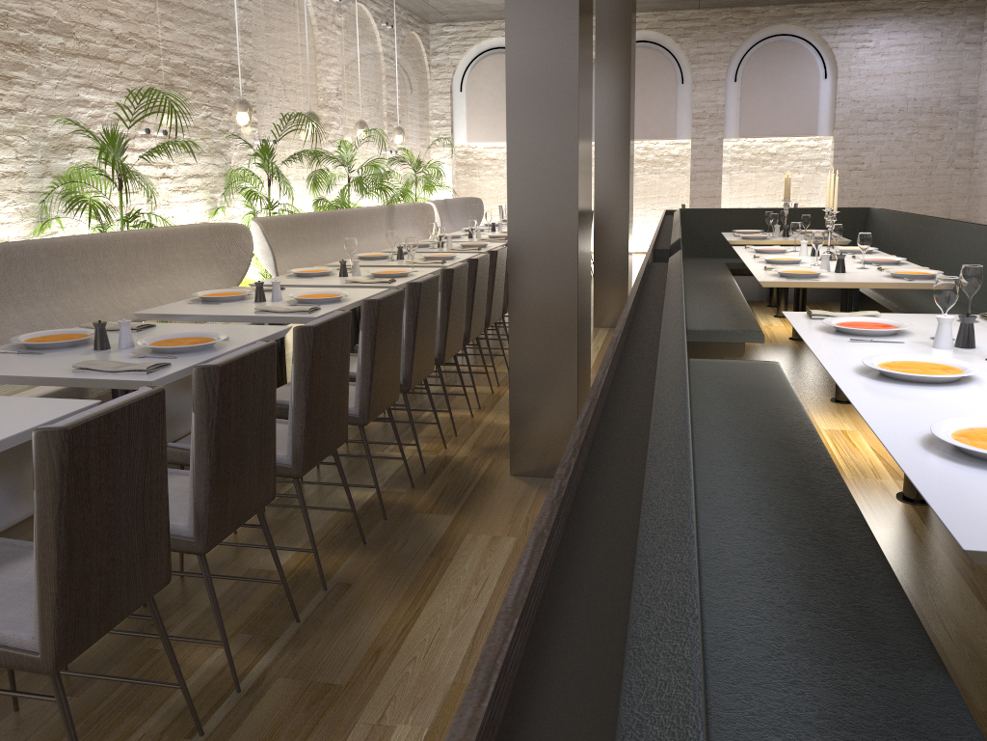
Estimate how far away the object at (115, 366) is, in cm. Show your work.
Edge pixels: (72, 365), (169, 365)
True size ≈ 32.1 cm
Size in the image = 169 - 72 = 97 px
Focal length ≈ 850 px
Distance = focal length * true size / size in the image = 850 * 32.1 / 97 = 281.3 cm
